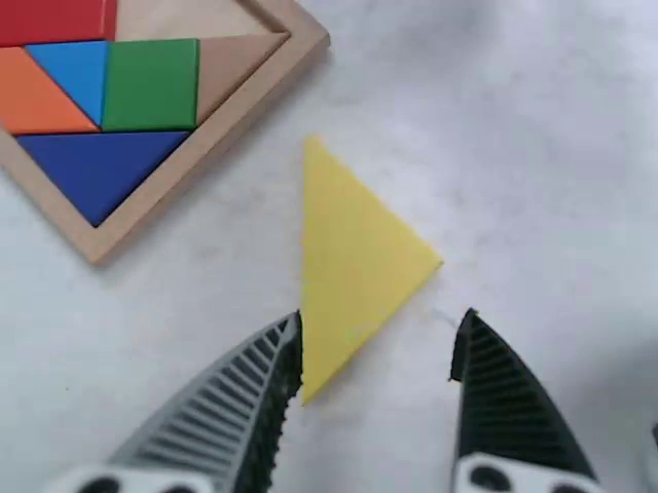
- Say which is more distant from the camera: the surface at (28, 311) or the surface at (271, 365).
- The surface at (28, 311)
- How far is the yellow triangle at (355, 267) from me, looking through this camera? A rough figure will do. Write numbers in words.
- Seven inches
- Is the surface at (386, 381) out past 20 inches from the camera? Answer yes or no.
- No
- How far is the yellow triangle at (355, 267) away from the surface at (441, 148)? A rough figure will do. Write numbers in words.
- Two inches
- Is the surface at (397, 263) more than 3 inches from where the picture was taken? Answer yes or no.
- Yes
